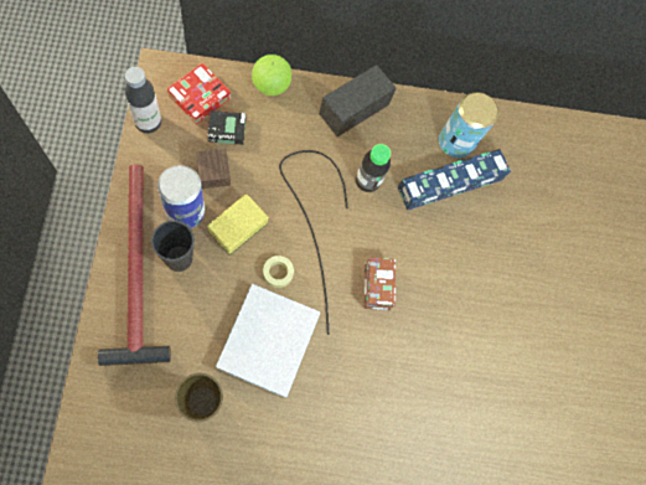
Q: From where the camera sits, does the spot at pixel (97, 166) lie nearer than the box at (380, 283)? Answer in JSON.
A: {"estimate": false}
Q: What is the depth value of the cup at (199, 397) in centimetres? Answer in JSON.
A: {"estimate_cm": 98.4}
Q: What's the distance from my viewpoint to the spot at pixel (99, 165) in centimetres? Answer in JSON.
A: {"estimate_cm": 182.1}
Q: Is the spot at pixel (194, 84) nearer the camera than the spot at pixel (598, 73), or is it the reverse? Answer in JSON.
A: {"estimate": "spot at pixel (194, 84)"}
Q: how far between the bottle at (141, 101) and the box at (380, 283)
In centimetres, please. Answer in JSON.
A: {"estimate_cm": 48.4}
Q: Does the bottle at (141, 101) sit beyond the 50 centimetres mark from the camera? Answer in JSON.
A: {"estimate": true}
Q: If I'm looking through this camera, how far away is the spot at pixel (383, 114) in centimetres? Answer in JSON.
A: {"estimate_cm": 118.2}
